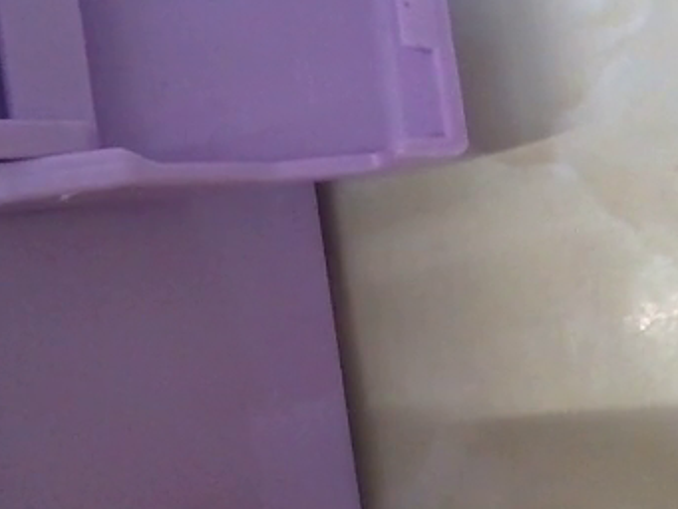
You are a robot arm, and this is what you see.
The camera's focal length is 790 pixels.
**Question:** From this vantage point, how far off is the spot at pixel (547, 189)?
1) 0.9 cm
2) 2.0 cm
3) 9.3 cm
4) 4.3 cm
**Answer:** 3) 9.3 cm

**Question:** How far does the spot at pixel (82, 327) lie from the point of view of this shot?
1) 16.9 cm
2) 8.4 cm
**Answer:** 2) 8.4 cm

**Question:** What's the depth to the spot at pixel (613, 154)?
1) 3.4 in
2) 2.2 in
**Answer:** 1) 3.4 in

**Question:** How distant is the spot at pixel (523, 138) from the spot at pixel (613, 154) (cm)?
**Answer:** 1.2 cm

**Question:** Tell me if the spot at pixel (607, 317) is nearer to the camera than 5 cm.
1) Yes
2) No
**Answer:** 2) No

